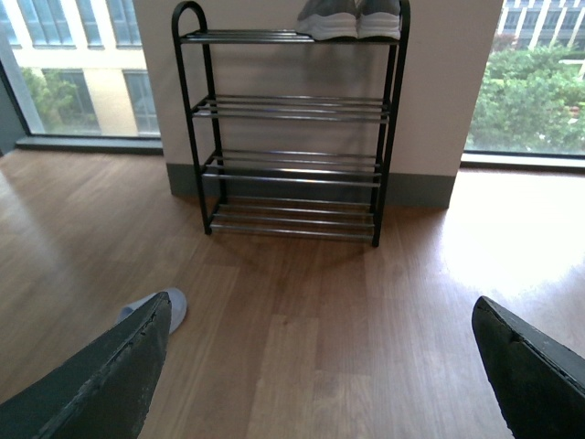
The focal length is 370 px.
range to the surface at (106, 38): 137.7 cm.
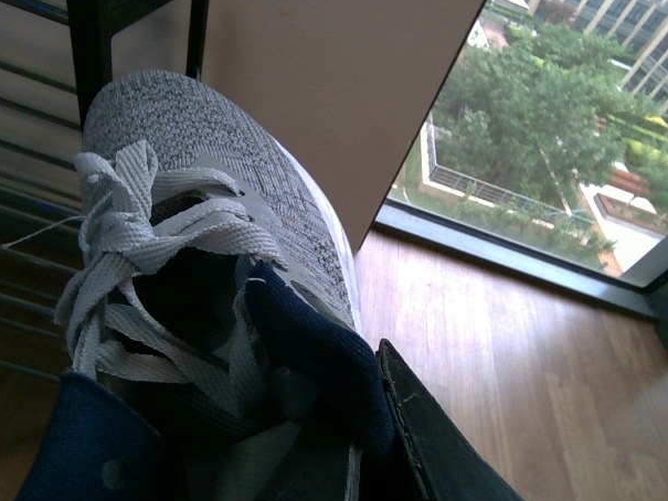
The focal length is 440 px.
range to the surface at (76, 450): 7.4 cm.
